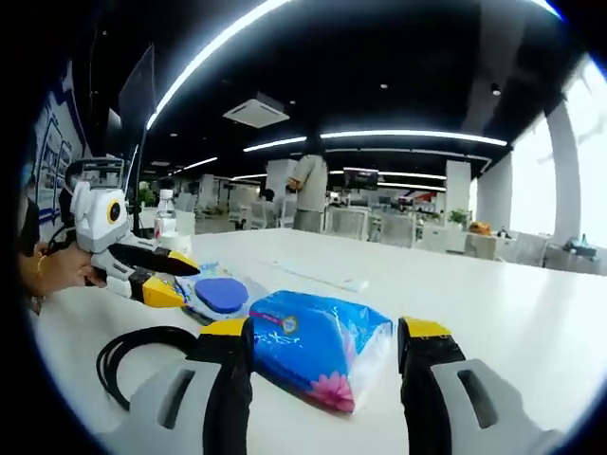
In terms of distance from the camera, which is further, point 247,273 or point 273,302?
point 247,273

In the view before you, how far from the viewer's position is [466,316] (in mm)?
261

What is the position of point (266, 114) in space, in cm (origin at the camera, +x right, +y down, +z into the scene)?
(-103.8, -220.5, 324.3)

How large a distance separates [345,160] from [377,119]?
2094 millimetres

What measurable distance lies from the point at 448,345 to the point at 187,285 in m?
0.356

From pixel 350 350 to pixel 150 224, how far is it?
7.675ft

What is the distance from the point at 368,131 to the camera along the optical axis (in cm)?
399.8

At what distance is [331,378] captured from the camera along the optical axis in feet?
0.398

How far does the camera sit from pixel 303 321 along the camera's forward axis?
16.9 cm

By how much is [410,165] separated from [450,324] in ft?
18.623

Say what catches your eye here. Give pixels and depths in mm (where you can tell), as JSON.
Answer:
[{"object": "bench", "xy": [512, 312]}, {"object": "tissue pack", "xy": [321, 347], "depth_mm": 144}, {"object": "black cable", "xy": [142, 353]}]

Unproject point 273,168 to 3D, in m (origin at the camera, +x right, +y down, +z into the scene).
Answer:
(-1.330, -1.762, 5.362)

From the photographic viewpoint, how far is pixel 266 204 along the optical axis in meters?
3.659

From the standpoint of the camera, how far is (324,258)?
615 millimetres

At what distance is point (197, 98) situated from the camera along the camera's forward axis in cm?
259.1

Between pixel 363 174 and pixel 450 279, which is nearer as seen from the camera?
pixel 450 279

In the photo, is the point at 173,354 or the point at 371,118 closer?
the point at 173,354

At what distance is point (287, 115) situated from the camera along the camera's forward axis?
3439mm
